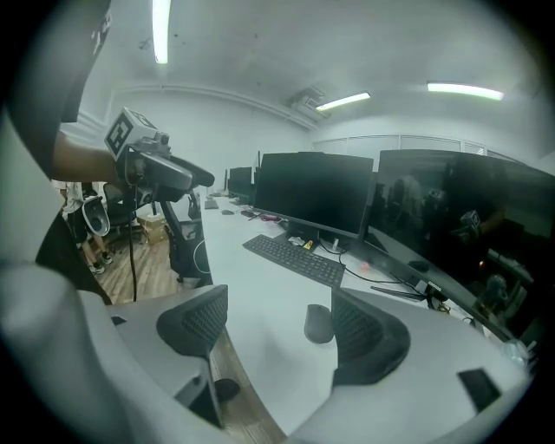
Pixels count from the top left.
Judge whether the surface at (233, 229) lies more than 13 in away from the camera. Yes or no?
Yes.
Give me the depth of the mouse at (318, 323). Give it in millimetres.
It's roughly 244 mm from the lens.
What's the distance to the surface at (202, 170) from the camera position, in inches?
It's 8.3 in away.
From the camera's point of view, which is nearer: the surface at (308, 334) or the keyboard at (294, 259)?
It's the surface at (308, 334).
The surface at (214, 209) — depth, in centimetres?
Depth: 117.2 cm.
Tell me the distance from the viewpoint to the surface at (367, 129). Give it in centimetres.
The surface at (367, 129) sits about 222.6 cm away.
